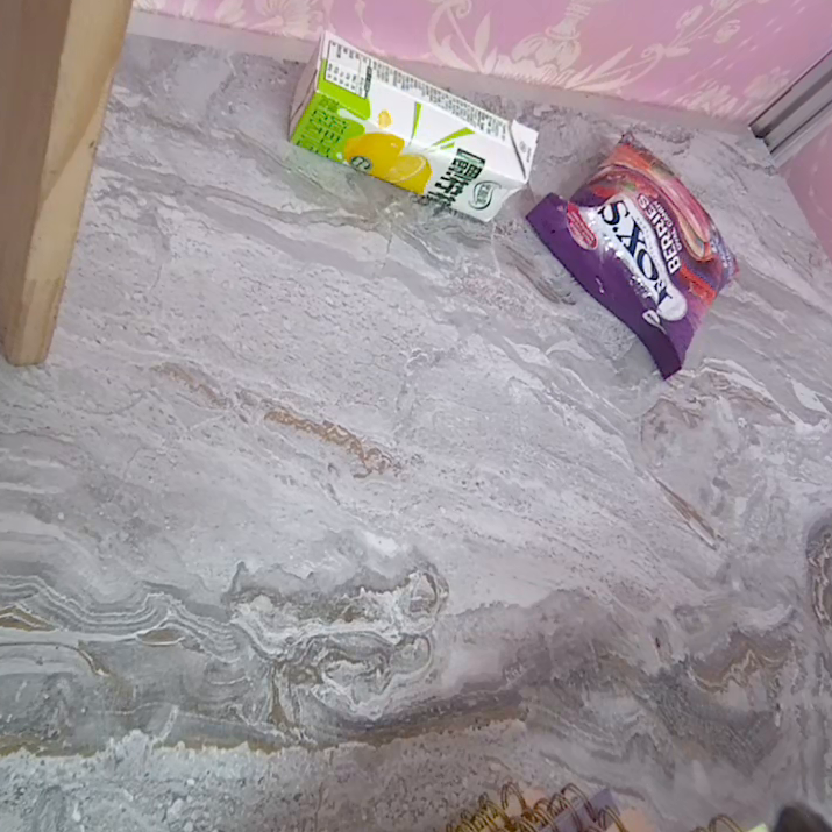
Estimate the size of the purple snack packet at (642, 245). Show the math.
Physical span ≈ 11.4 cm
Edges: (585, 182), (704, 315)
Apparent span = √((704 - 585)² + (315 - 182)²) = 178 px
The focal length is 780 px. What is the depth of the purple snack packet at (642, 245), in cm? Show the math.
Distance from the camera = focal length · physical span / apparent span = 780 · 11.4 / 178 = 50.0 cm
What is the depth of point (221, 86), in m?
0.437
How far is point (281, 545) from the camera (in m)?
0.333
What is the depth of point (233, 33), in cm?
46.2
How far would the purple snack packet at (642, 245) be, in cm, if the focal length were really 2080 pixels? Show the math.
Distance from the camera = focal length · physical span / apparent span = 2080 · 11.4 / 178 = 133.2 cm
